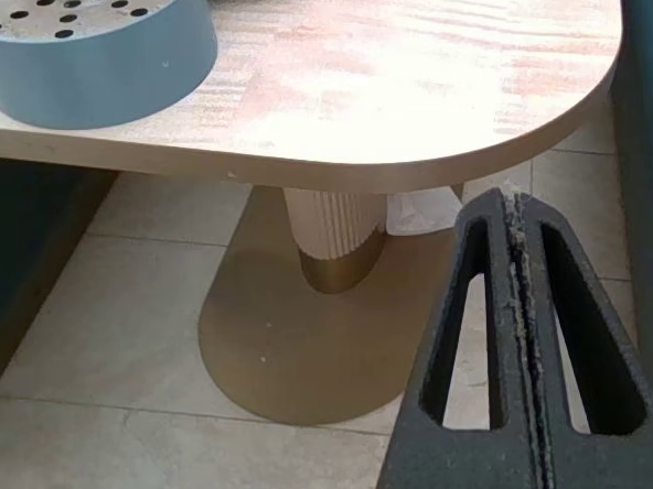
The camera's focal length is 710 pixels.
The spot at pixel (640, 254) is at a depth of 88.0 cm.
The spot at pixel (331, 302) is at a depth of 119.7 cm.
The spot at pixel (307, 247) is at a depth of 116.3 cm.
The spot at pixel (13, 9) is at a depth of 35.5 cm.
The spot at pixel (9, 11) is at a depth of 35.4 cm.
